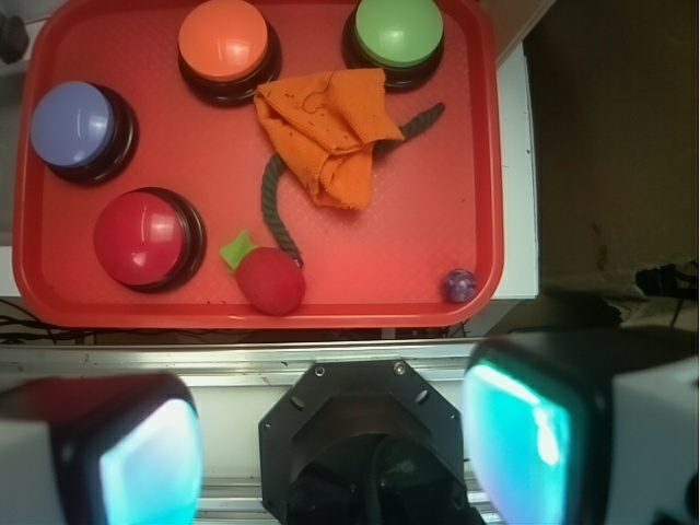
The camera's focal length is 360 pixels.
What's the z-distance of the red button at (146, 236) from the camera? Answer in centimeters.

27.0 centimeters.

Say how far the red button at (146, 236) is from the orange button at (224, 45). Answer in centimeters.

16.2 centimeters.

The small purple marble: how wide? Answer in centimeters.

2.7 centimeters.

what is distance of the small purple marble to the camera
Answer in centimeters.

28.6 centimeters.

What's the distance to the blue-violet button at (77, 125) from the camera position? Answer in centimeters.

27.6 centimeters.

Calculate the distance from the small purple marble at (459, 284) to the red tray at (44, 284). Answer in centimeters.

35.6 centimeters.

